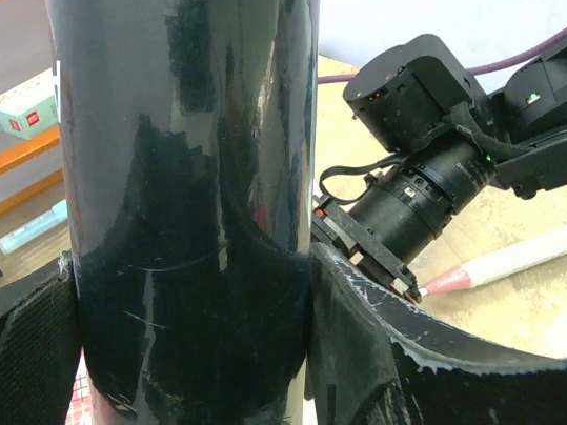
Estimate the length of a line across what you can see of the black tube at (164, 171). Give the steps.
Physical size ≈ 5.5 cm
Edges: (64, 171), (310, 171)
Size in pixels = 310 - 64 = 246 px
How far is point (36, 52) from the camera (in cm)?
56.4
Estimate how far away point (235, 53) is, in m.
0.082
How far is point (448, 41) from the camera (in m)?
0.746
